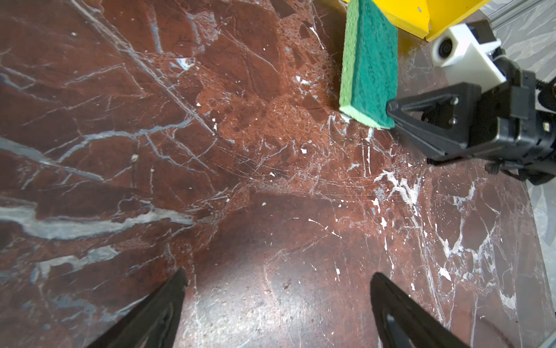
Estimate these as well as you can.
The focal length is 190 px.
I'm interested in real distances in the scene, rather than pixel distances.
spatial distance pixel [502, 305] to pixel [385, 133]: 34 cm
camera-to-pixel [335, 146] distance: 21 cm
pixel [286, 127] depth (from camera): 19 cm
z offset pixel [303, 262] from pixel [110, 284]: 6 cm
